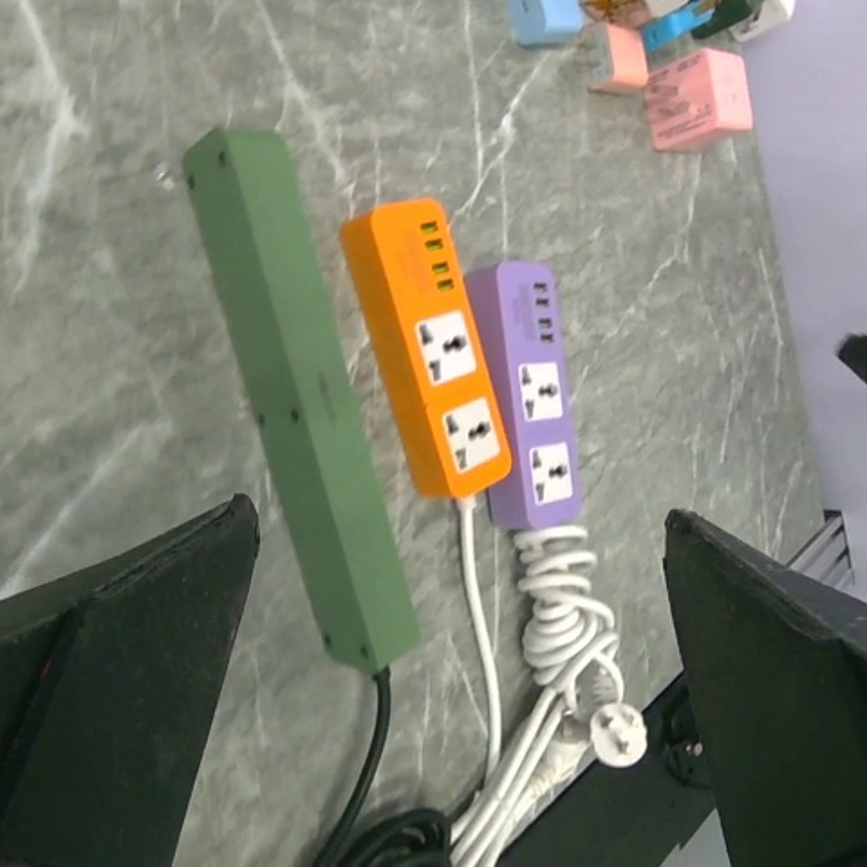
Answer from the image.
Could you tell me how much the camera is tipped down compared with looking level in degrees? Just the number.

52

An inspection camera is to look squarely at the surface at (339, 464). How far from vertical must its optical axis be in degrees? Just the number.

0

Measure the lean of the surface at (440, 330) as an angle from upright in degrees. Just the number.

89

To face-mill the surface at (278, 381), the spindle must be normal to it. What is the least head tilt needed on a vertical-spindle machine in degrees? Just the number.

87

